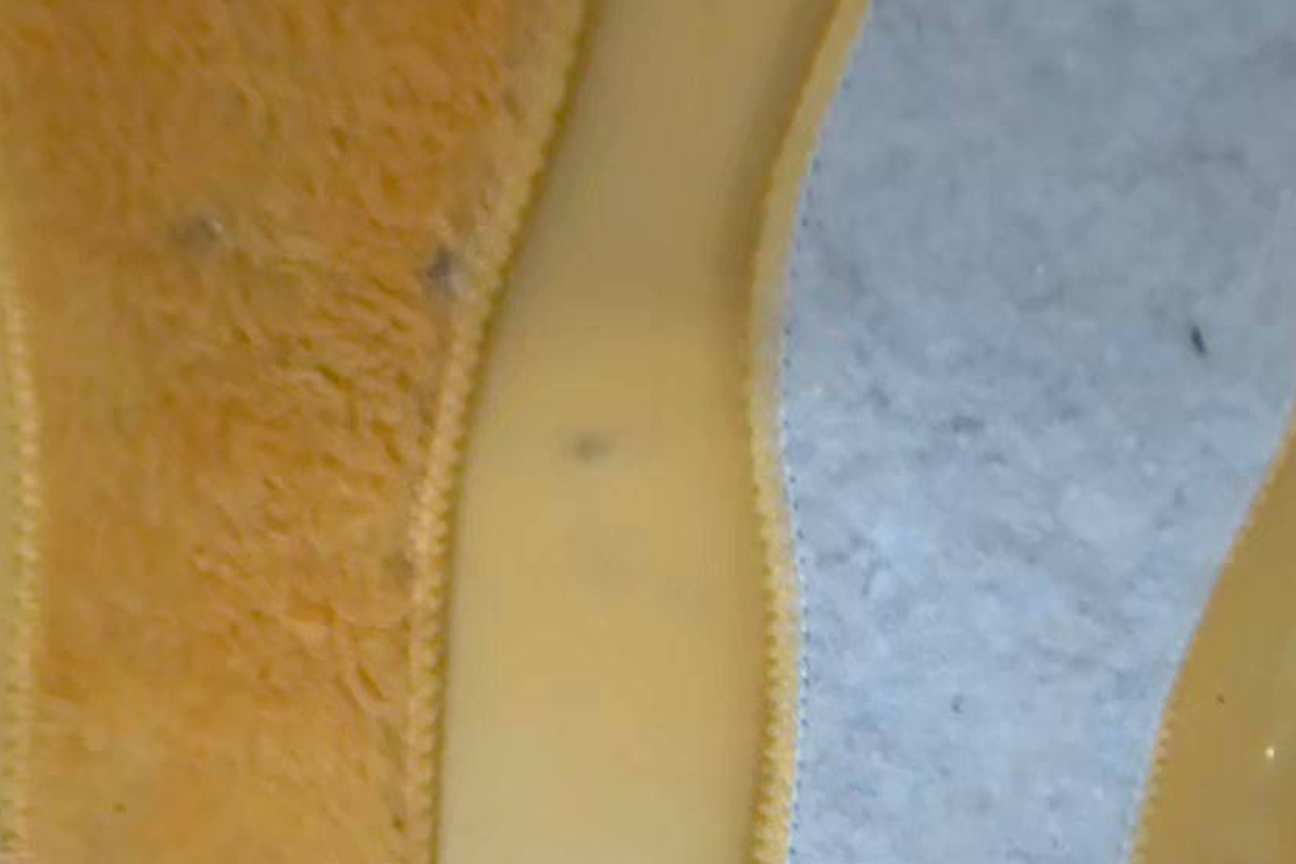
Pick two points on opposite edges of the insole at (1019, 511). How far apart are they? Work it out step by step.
Actual size ≈ 6.9 cm
Edge pixels: (762, 440), (1217, 567)
Size in pixels = sqrt((1217 - 762)^2 + (567 - 440)^2) = 472 px
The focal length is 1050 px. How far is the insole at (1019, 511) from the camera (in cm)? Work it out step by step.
Distance = focal length * actual size / size in pixels = 1050 * 6.9 / 472 = 15.3 cm
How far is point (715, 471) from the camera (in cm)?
15.3
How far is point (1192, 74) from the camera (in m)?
0.143
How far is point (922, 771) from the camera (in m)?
0.153
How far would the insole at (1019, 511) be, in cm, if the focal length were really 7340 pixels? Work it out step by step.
Distance = focal length * actual size / size in pixels = 7340 * 6.9 / 472 = 107.3 cm
